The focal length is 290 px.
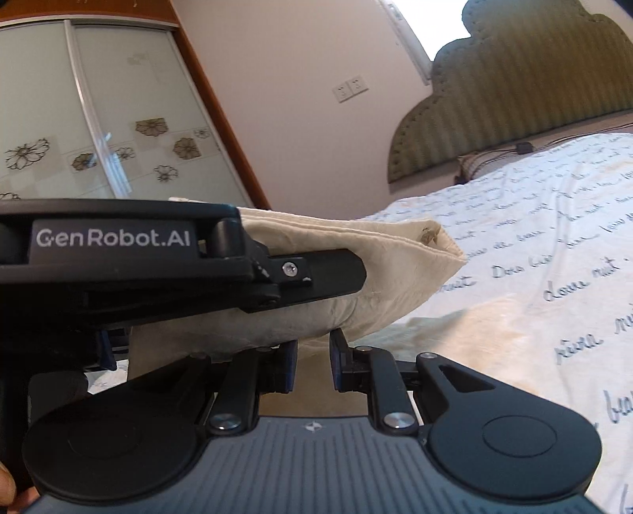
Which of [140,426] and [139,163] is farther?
[139,163]

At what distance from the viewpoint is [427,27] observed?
1.082m

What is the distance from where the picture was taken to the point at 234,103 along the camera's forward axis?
1586 millimetres

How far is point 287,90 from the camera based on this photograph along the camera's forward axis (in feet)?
4.777

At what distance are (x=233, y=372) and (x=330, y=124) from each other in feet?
5.253

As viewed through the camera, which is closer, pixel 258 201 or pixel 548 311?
pixel 548 311

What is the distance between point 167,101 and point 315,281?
1743 millimetres

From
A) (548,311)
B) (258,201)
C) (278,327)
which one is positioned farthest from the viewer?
(258,201)

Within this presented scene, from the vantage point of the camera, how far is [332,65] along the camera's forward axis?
131.5 cm

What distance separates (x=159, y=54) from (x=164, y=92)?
334mm

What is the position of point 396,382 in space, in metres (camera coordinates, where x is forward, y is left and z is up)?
(0.073, -0.021, -0.032)

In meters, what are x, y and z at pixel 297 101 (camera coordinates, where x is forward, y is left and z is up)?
(1.464, 0.123, 0.923)

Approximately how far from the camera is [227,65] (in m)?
1.474

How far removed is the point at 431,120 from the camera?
4.031 ft

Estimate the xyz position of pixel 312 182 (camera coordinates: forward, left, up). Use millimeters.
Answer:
(1658, 43, 480)

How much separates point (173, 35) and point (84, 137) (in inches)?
46.42

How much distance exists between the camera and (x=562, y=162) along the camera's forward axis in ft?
1.421

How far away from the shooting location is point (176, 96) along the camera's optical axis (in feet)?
4.471

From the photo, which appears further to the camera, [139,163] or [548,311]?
[139,163]

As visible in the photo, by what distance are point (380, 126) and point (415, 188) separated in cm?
37.3

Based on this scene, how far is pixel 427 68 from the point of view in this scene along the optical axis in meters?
1.160

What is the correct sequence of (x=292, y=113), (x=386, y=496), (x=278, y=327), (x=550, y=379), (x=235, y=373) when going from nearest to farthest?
(x=386, y=496) < (x=235, y=373) < (x=278, y=327) < (x=550, y=379) < (x=292, y=113)

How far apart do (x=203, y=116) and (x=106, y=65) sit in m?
0.727
